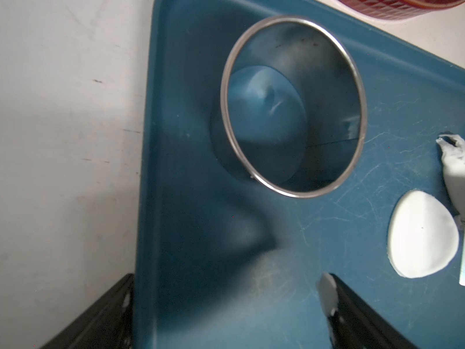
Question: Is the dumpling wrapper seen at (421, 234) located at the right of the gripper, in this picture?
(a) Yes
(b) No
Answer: (a) Yes

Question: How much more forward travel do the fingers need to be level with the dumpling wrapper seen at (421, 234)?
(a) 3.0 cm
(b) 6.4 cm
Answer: (b) 6.4 cm

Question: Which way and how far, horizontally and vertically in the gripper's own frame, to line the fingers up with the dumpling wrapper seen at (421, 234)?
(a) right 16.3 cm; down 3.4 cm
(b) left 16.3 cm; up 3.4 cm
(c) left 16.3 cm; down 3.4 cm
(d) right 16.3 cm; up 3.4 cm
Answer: (a) right 16.3 cm; down 3.4 cm

